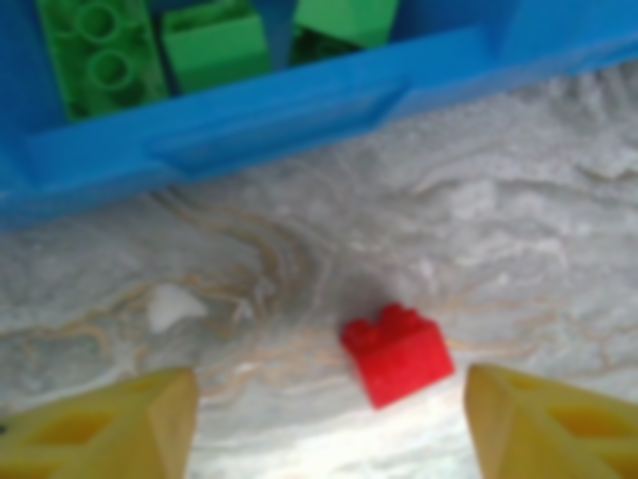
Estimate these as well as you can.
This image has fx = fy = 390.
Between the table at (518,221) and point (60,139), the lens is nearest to point (60,139).
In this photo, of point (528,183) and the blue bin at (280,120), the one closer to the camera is the blue bin at (280,120).
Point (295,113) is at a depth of 107 mm.
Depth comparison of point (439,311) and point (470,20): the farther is point (439,311).
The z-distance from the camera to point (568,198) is 179 mm.
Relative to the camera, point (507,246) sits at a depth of 174 mm.
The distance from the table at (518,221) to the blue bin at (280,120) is 123 mm.
